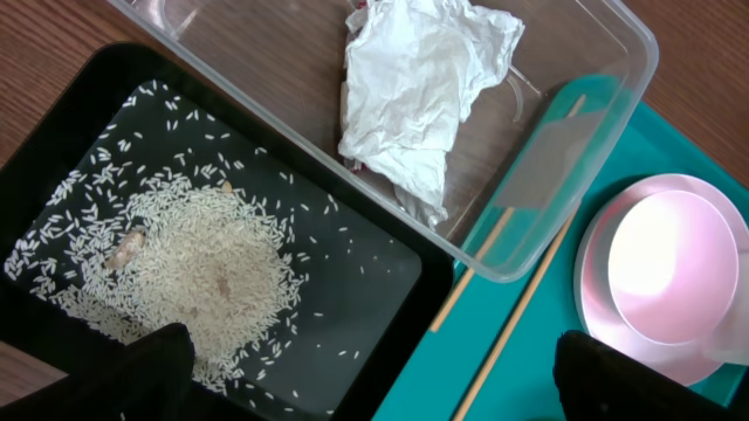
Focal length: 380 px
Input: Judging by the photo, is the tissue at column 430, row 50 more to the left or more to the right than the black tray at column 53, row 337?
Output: right
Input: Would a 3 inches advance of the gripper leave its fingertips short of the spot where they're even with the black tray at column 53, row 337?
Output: Yes
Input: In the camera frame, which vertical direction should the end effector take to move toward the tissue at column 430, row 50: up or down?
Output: up
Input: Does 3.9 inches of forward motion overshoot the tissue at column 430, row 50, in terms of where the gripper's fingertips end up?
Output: No
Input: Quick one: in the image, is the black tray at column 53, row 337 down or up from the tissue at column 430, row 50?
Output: down
